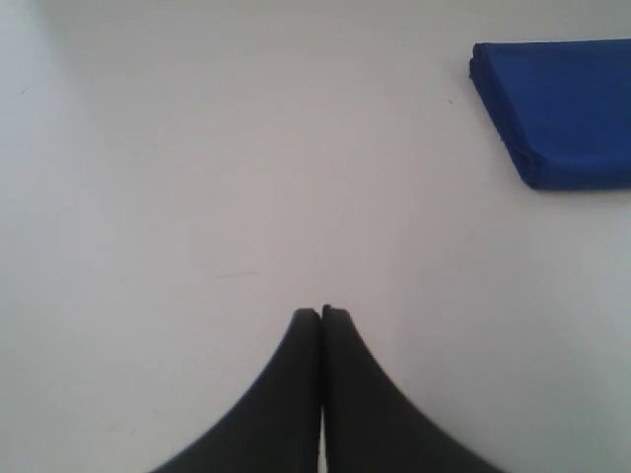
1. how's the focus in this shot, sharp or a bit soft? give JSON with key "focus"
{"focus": "a bit soft"}
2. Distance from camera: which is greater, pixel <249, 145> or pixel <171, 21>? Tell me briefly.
I'd go with pixel <171, 21>.
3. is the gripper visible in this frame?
Yes, at the bottom edge.
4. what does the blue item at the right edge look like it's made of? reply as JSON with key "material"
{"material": "fabric"}
